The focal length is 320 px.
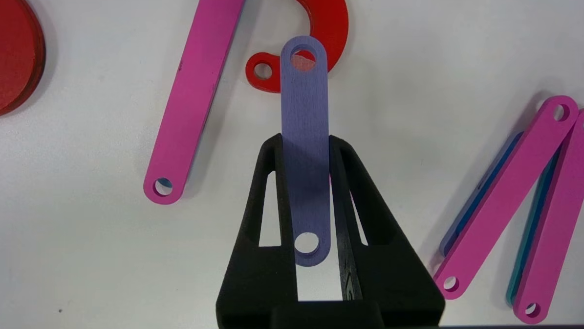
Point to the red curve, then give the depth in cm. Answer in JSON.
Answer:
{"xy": [329, 19], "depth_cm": 16.2}

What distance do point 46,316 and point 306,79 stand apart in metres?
0.190

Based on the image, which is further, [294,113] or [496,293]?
[496,293]

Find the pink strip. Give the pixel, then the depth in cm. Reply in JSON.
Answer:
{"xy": [194, 88], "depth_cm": 15.3}

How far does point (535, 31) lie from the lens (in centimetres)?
18.0

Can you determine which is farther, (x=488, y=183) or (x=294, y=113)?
(x=488, y=183)

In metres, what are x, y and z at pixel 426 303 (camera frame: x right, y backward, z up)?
(0.028, -0.068, -0.029)

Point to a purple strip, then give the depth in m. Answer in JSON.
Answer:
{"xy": [304, 131], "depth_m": 0.120}

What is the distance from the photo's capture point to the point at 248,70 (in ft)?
0.517

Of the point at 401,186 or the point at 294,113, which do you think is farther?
the point at 401,186

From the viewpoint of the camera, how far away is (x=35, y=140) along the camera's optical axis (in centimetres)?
15.8

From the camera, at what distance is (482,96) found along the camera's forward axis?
18.1cm

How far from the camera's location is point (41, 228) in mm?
164

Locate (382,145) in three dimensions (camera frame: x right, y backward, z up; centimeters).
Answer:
(5.1, -17.8, 1.1)

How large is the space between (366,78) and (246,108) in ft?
0.221

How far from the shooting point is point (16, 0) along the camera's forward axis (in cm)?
14.3

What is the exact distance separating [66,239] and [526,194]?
254 mm

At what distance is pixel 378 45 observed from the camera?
17.1 cm

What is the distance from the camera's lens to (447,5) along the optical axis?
17.2cm

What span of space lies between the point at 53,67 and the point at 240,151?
0.103 m
